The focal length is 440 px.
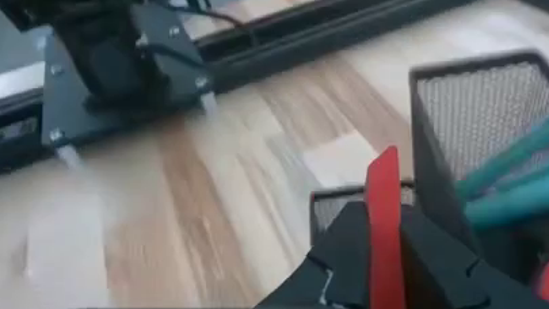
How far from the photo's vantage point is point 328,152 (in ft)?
0.961

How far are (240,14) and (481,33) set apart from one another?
0.829ft

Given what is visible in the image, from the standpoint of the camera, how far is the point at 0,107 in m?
0.392

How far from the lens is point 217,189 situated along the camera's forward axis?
0.291 meters

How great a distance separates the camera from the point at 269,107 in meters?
0.346

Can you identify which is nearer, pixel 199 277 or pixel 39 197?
pixel 199 277

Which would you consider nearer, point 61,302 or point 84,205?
point 61,302

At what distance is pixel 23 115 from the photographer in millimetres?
385

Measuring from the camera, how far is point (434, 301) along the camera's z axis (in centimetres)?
6.5

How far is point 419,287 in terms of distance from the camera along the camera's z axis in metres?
0.073

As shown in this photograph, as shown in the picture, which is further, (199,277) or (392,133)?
(392,133)

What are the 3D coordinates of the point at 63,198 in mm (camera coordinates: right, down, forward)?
(-140, 29, 318)

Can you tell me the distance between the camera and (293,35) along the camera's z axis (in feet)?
1.298

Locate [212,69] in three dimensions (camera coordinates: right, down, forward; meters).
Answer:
(-0.048, -0.068, 0.362)

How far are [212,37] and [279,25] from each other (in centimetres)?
6.3

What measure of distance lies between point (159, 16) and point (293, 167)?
23.6cm

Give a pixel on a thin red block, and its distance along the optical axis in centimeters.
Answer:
(382, 262), 8.4 centimeters

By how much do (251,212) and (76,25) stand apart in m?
0.175
